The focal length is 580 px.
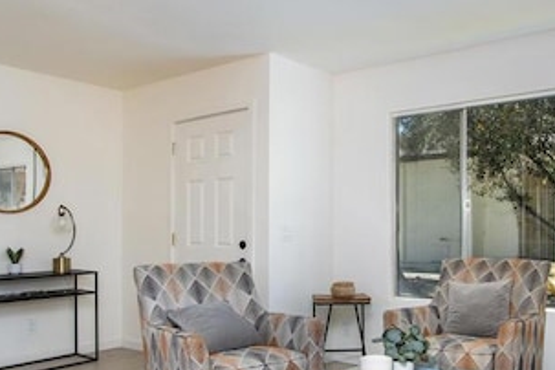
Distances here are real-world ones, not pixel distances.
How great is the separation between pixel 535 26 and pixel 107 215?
3.97 m

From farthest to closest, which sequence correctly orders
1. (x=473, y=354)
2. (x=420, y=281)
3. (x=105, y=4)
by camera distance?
(x=420, y=281), (x=105, y=4), (x=473, y=354)

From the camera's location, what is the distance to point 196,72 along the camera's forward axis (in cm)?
499

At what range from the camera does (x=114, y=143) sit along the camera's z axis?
5670 mm

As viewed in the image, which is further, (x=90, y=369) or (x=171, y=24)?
(x=90, y=369)

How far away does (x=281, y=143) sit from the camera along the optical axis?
4417mm

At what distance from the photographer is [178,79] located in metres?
5.16

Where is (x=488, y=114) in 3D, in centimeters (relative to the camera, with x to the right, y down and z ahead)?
(153, -51, 407)

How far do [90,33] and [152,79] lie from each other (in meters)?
1.19

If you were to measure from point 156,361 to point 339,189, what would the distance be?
2298 mm

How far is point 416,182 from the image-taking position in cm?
446

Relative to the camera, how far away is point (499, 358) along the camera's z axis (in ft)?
9.29

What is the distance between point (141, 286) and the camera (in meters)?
3.27

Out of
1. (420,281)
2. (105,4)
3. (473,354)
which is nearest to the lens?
(473,354)

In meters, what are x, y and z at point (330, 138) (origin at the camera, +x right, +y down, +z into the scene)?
(0.46, -0.39, 4.89)

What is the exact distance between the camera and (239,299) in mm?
3570

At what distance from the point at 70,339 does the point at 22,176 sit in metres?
1.45

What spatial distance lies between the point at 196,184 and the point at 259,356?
2245 mm

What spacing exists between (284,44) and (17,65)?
223 cm

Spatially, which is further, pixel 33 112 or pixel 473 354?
pixel 33 112

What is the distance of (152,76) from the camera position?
5135mm

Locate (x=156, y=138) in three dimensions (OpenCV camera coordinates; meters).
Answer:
(-1.05, -0.40, 5.35)
